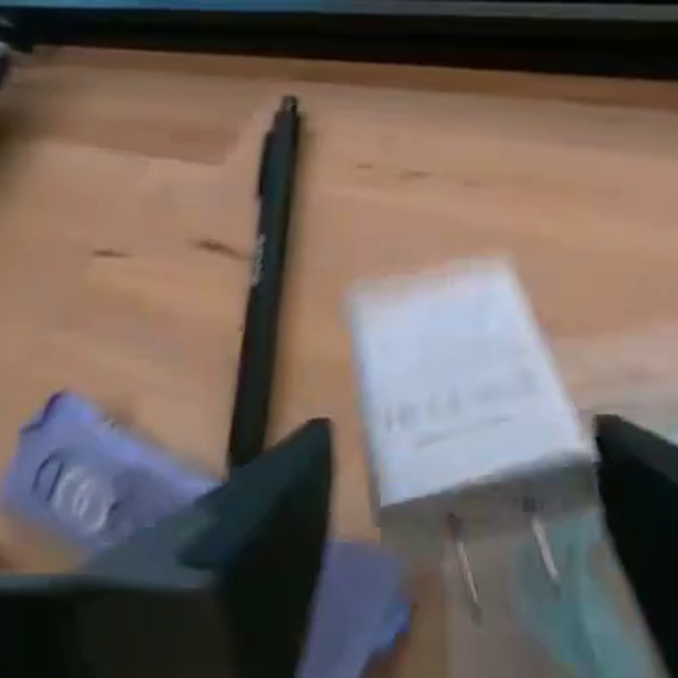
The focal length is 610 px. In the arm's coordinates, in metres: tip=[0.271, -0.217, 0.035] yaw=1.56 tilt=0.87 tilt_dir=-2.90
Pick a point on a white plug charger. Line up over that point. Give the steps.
White plug charger: at (449, 377)
Going straight down, the gripper lands at: (507, 500)
Offset right in the image ≈ -0.002 m
Offset up in the image ≈ 0.011 m
Image right, in the arm's axes = (cos(yaw), sin(yaw)) = (cos(1.56), sin(1.56)) = (0.011, 1.000)
Image up, in the arm's axes = (-sin(yaw), cos(yaw)) = (-1.000, 0.011)
Move = offset right · image right + offset up · image up = -0.002 · (0.011, 1.000) + 0.011 · (-1.000, 0.011) = (-0.011, -0.002) m
Goal = tip + move = (0.271, -0.217) + (-0.011, -0.002) = (0.260, -0.219) m
Length of the move = √((-0.011)² + (-0.002)²) = 0.011 m
Lined up to begin with (within 0.02 m)? 0.011 < 0.02, so yes
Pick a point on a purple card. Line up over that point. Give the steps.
Purple card: at (91, 486)
Going straight down, the gripper lands at: (507, 500)
Offset right in the image ≈ -0.118 m
Offset up in the image ≈ 0.009 m
Image right, in the arm's axes = (cos(yaw), sin(yaw)) = (cos(1.56), sin(1.56)) = (0.011, 1.000)
Image up, in the arm's axes = (-sin(yaw), cos(yaw)) = (-1.000, 0.011)
Move = offset right · image right + offset up · image up = -0.118 · (0.011, 1.000) + 0.009 · (-1.000, 0.011) = (-0.010, -0.118) m
Goal = tip + move = (0.271, -0.217) + (-0.010, -0.118) = (0.261, -0.335) m
Length of the move = √((-0.010)² + (-0.118)²) = 0.118 m
Lined up to begin with (within 0.02 m)? 0.118 ≥ 0.02, so no
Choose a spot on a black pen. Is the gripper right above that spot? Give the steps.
Black pen: at (264, 264)
Going straight down, the gripper lands at: (507, 500)
Offset right in the image ≈ -0.072 m
Offset up in the image ≈ 0.077 m
Image right, in the arm's axes = (cos(yaw), sin(yaw)) = (cos(1.56), sin(1.56)) = (0.011, 1.000)
Image up, in the arm's axes = (-sin(yaw), cos(yaw)) = (-1.000, 0.011)
Move = offset right · image right + offset up · image up = -0.072 · (0.011, 1.000) + 0.077 · (-1.000, 0.011) = (-0.078, -0.071) m
Goal = tip + move = (0.271, -0.217) + (-0.078, -0.071) = (0.193, -0.288) m
Length of the move = √((-0.078)² + (-0.071)²) = 0.105 m
Lined up (within 0.02 m)? 0.105 ≥ 0.02, so no
